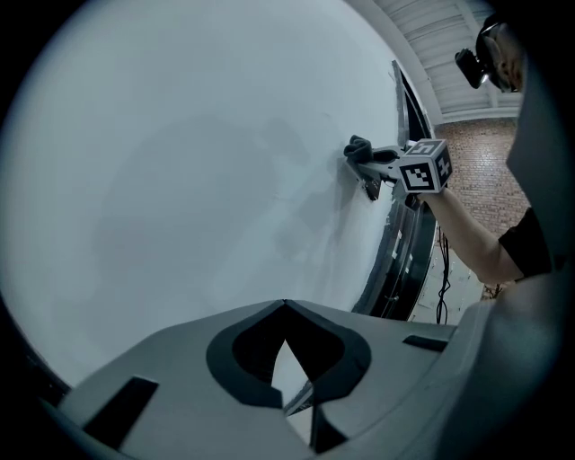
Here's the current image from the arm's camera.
> the spot at pixel (305, 121) further than 15 in from cam
A: Yes
B: No
B: No
> depth of the spot at pixel (377, 258)
A: 16.7 in
B: 9.9 in
A: 16.7 in
> Depth reading at the spot at pixel (386, 201)?
A: 17.2 in
B: 29.2 in
A: 17.2 in
> Work out how far the spot at pixel (399, 280) is from the spot at pixel (386, 201).
A: 38.7 in
B: 114.4 in
C: 66.5 in
A: 38.7 in
